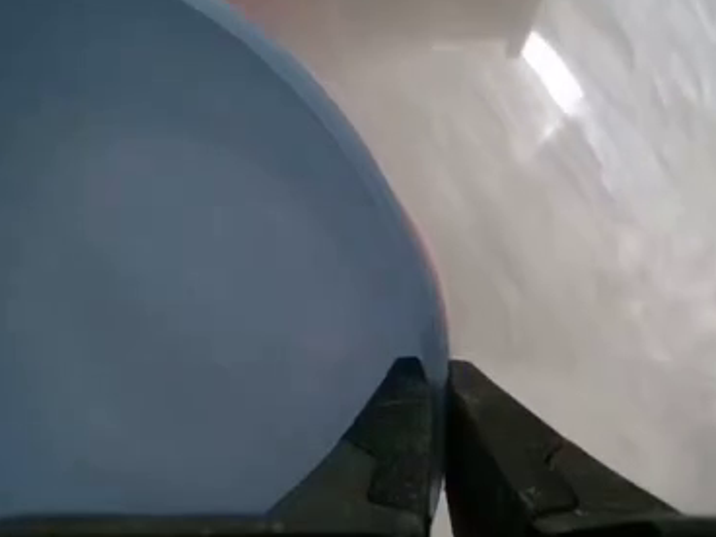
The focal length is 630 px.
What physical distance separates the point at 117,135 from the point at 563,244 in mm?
179

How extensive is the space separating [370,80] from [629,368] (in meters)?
0.159

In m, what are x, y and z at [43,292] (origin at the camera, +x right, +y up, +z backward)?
(-0.074, -0.006, -0.149)

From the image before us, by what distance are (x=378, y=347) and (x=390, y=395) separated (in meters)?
0.041

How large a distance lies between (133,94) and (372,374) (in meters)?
0.074

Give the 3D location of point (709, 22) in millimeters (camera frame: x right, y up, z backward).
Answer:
(135, 94, -236)

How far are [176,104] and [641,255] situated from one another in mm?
191

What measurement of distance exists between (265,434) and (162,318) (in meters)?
0.036

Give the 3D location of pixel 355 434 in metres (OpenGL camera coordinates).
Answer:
(0.000, -0.020, -0.075)

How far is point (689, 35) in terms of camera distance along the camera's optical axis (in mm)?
237

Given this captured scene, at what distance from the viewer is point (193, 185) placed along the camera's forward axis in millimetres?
134

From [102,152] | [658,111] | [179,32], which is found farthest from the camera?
[658,111]

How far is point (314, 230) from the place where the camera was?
0.424 feet

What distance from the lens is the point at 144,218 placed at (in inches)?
5.50

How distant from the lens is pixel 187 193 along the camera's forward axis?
0.444 ft

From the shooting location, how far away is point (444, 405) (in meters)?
0.089

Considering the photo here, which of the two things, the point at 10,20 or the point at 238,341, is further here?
the point at 238,341

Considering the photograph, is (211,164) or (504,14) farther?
(504,14)

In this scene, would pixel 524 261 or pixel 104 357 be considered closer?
pixel 104 357

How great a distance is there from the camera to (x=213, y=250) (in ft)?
0.455

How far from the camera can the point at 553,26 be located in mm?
249

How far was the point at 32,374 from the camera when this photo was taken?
153 millimetres

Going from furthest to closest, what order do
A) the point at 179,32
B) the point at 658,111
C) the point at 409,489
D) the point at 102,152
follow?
1. the point at 658,111
2. the point at 102,152
3. the point at 179,32
4. the point at 409,489
